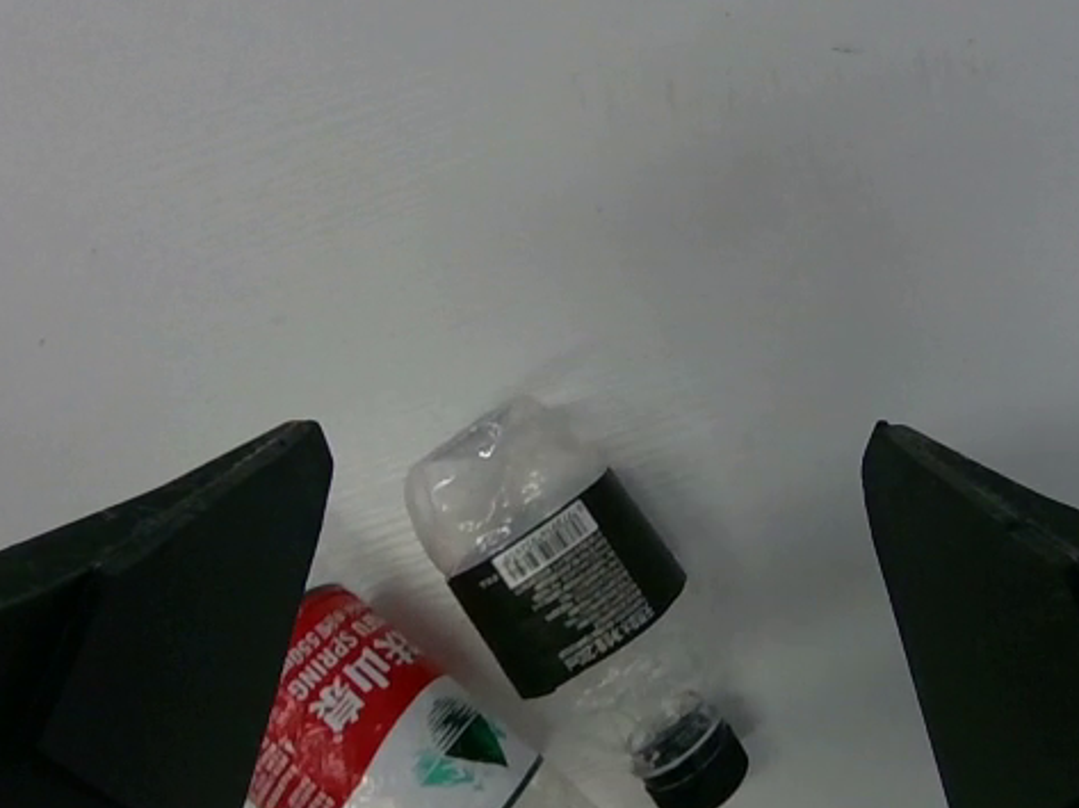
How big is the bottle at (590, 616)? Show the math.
Physical span ≈ 13.3 cm
Edges: (466, 430), (717, 806)
Span in the image = √((717 − 466)² + (806 − 430)²) = 452 px
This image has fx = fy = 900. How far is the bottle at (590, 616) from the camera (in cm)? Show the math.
Distance from the camera = focal length × physical span ÷ span in the image = 900 × 13.3 ÷ 452 = 26.5 cm
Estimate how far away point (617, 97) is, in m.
0.340
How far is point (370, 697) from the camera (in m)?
0.255
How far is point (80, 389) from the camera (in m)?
0.342
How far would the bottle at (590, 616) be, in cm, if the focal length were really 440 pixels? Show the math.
Distance from the camera = focal length × physical span ÷ span in the image = 440 × 13.3 ÷ 452 = 12.9 cm
